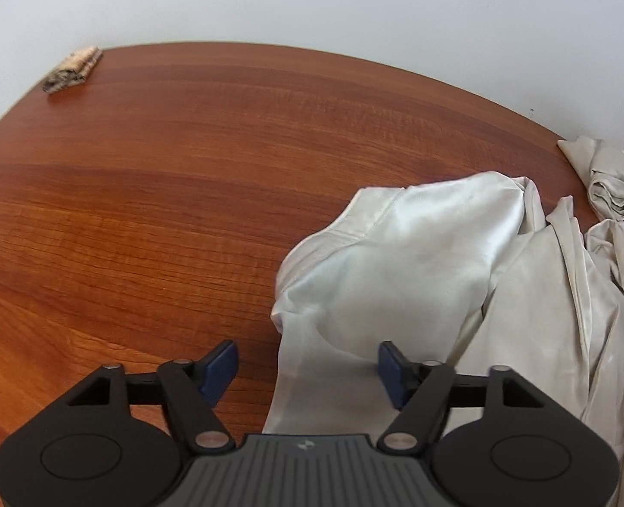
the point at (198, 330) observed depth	20 centimeters
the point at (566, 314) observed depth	23 centimeters
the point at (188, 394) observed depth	8 centimeters
